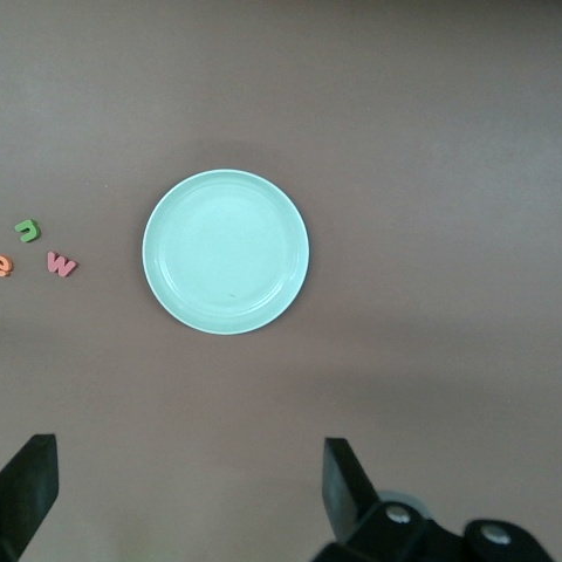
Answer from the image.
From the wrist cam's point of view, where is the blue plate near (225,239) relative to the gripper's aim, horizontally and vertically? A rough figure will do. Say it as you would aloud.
Right two centimetres, up seven centimetres
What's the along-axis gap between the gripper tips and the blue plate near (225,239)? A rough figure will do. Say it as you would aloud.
Forty-one centimetres
